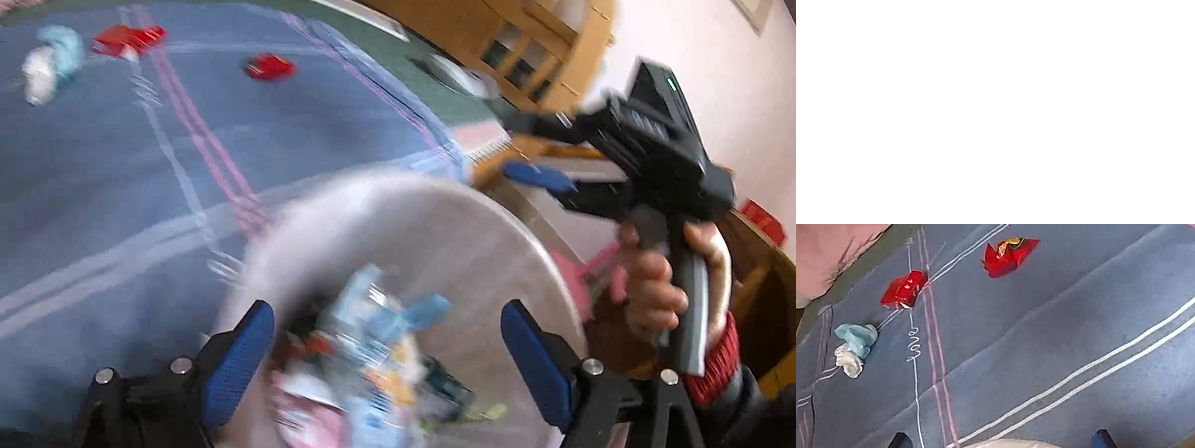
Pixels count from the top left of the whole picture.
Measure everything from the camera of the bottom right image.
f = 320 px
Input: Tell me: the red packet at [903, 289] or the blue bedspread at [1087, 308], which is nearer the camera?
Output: The blue bedspread
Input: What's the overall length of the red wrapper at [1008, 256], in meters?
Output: About 0.064 meters
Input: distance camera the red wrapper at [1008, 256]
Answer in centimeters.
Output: About 37.3 centimeters
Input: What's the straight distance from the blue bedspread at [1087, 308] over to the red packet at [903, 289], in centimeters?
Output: About 32.2 centimeters
